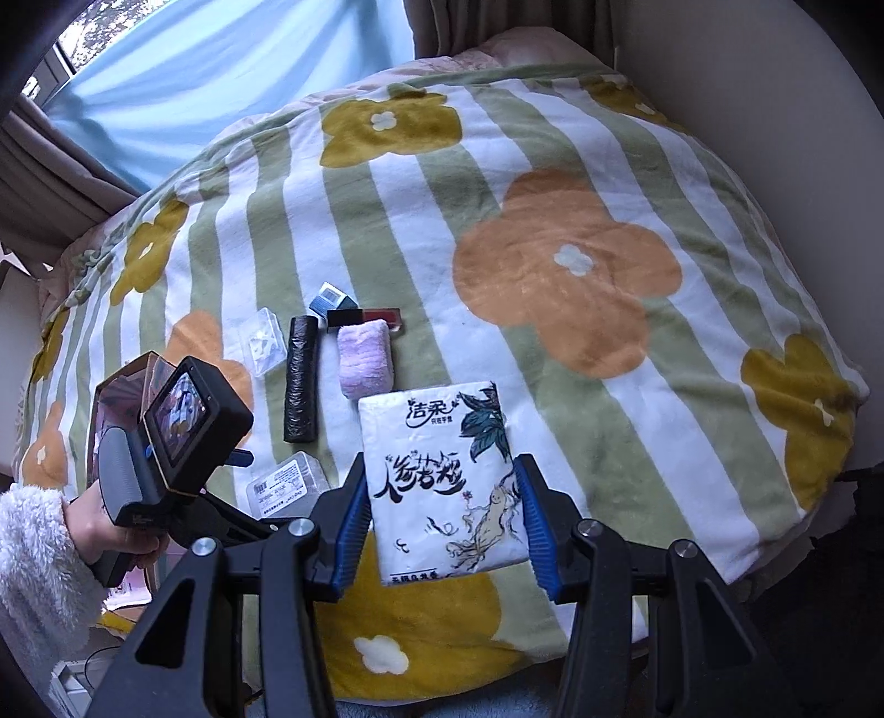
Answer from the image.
What distance is the white tissue pack at x=446, y=505 from the camera at in cm? A rough figure will do. Return JSON.
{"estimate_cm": 10}
What distance is the striped floral blanket at x=559, y=248 from the camera at in cm? A rough figure will do. Return JSON.
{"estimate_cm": 37}
How broad is the white tissue pack at x=446, y=505 in cm? A rough figure will do. Return JSON.
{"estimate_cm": 4}
